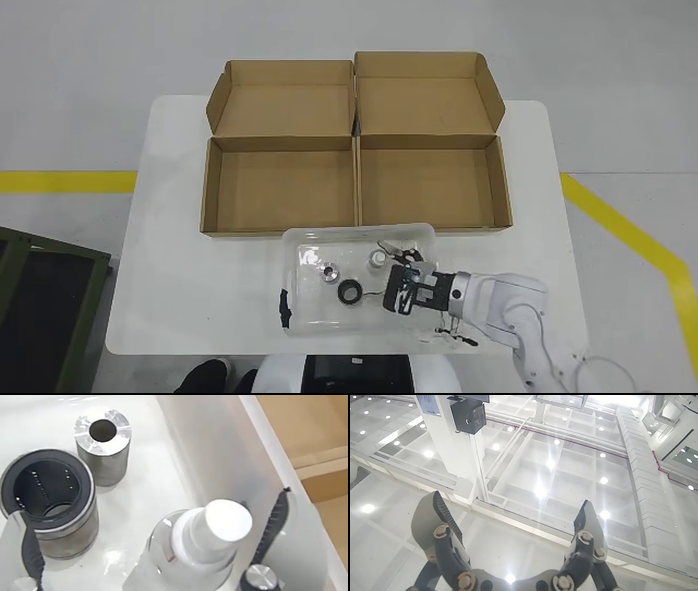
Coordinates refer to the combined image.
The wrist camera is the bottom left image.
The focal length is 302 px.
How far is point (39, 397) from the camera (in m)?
0.255
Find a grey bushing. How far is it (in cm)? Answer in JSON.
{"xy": [102, 446], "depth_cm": 19.7}
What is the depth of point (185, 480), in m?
0.250
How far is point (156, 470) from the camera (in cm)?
25.2
